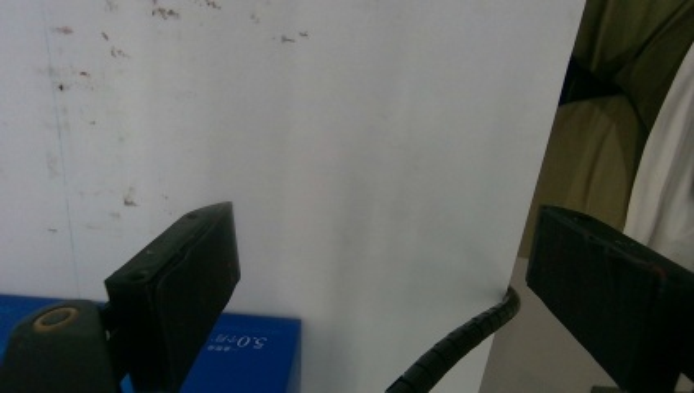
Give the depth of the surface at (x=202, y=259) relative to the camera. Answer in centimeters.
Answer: 7.5 centimeters
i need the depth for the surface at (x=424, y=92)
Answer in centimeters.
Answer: 20.7 centimeters
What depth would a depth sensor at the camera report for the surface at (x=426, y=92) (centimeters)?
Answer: 20.7 centimeters
